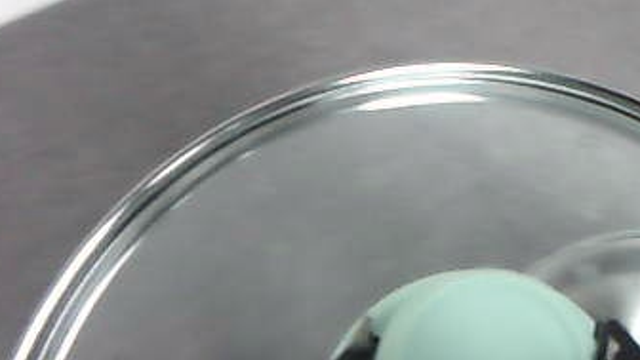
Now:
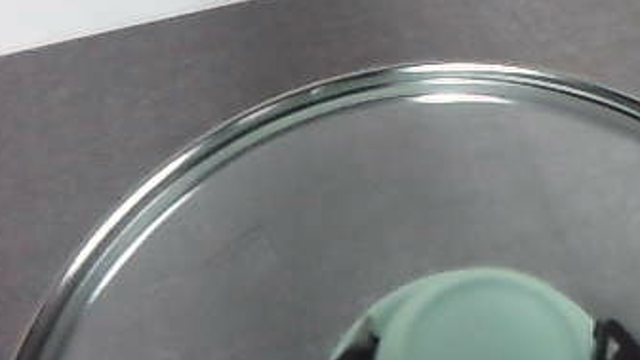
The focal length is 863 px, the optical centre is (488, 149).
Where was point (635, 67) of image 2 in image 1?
[261, 91]
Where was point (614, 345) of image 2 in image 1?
on the gripper
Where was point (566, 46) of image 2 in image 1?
[182, 84]
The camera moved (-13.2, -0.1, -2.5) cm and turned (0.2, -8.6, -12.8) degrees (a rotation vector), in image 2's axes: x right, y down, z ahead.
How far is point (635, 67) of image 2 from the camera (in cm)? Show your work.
In image 1: (261, 91)
Lens distortion: small
Without the rotation = (261, 91) rotated by (-0.2, 8.6, 12.8) degrees = (412, 62)
Disparity in x = 412 − 635 = -223 px
Pixels from centre = 412 − 488 = -76 px
Depth = (focal length × move right − pixels from centre × move ahead) / disparity = (863 × (-13.2) − (-76) × (-2.5)) / (-223) = (-11391.6 − 190) / (-223) = -11581.6 / (-223) = 51.9 cm
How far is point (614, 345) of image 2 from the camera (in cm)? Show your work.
In image 1: it moves with the camera, so can't triangulate
Depth ≈ 11.1 cm
